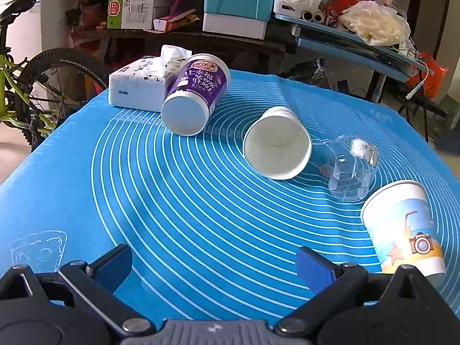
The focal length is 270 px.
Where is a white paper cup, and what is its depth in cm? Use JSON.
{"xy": [277, 144], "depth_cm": 24.5}
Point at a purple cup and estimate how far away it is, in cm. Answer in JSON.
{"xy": [195, 93], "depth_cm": 27.7}
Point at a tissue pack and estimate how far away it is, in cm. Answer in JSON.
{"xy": [140, 82], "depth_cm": 32.1}
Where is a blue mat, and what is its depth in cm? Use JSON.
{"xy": [179, 201], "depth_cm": 22.0}
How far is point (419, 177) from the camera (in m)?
0.313
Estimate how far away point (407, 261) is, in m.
0.145
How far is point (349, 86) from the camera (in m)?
1.211
